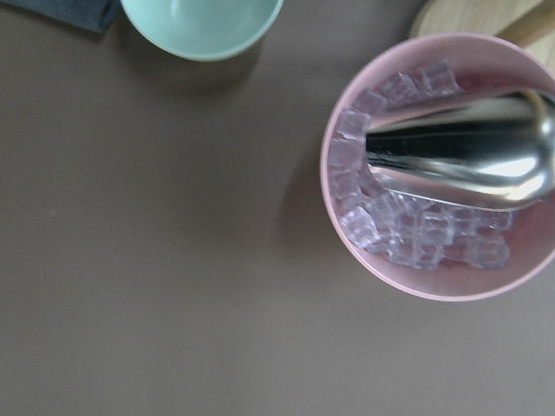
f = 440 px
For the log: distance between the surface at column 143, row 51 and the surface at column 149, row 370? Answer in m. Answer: 0.292
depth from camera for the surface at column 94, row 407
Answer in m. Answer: 0.407
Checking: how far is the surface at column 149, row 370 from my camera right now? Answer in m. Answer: 0.406
